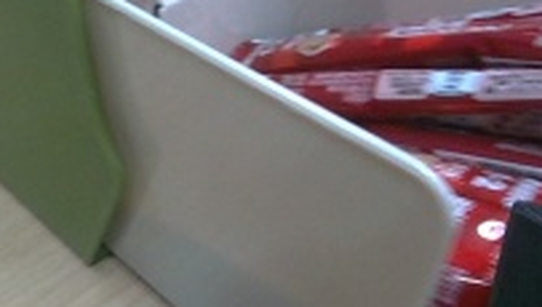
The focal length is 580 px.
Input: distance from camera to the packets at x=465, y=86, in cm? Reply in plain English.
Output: The distance from the camera to the packets at x=465, y=86 is 17.6 cm.
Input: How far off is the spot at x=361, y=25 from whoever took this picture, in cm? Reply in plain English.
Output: Looking through the camera, the spot at x=361, y=25 is about 25.0 cm away.
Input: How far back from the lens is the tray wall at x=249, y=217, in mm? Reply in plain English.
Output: In this image, the depth of the tray wall at x=249, y=217 is roughly 138 mm.
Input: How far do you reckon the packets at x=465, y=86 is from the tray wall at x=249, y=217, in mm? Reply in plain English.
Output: The distance separating the packets at x=465, y=86 and the tray wall at x=249, y=217 is roughly 78 mm.
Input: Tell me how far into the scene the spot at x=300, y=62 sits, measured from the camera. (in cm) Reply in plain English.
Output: The distance from the camera to the spot at x=300, y=62 is 21.8 cm.
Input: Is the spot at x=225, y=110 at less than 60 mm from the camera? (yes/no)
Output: no
